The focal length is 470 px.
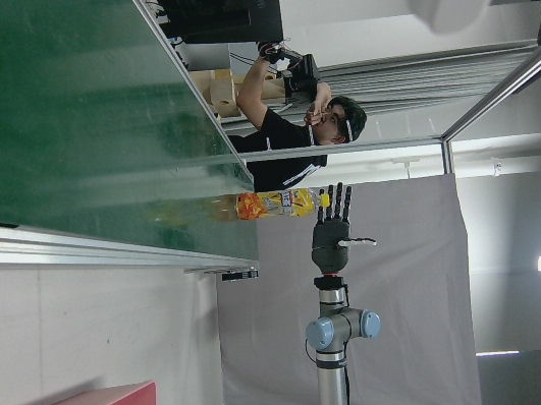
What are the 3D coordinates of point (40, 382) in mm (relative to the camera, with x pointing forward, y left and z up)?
(615, 301, -235)

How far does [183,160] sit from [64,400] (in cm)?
37.9

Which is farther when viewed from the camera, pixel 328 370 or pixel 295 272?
pixel 295 272

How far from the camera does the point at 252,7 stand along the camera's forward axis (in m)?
1.28

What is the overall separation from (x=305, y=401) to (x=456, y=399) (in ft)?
1.79

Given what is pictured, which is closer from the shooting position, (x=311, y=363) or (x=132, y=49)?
(x=132, y=49)

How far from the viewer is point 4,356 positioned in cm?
54.9

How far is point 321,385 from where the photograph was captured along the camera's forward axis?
1248 millimetres

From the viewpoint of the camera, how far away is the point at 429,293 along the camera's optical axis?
1714mm

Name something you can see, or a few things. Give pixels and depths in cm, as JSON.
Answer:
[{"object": "bottle", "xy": [277, 204], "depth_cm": 121.8}]

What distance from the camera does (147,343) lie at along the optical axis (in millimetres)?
1002

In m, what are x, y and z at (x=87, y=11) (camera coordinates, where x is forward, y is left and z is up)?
(0.370, 0.142, 0.148)

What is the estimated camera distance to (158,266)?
515mm

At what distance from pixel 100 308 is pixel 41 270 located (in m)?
0.19

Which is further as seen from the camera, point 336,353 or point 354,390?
point 354,390

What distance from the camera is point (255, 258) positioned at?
4.679ft

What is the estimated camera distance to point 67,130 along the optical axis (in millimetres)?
319

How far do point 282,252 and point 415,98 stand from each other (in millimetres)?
1774
